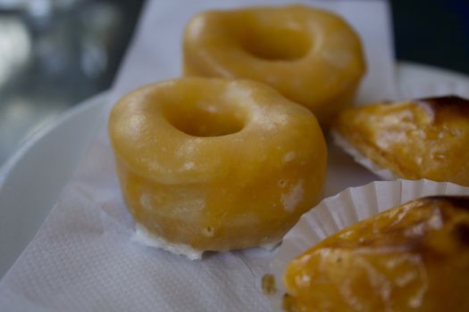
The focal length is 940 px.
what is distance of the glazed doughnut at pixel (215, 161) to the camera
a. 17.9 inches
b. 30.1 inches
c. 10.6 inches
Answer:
c
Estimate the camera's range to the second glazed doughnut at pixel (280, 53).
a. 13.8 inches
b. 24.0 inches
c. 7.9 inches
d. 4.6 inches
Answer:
a
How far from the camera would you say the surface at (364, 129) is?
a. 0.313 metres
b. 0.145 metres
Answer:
a
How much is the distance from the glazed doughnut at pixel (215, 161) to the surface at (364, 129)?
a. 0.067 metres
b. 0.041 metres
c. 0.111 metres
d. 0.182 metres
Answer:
a
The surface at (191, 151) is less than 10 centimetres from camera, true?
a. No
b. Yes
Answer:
a
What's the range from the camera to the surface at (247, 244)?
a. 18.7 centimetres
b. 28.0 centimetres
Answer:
b
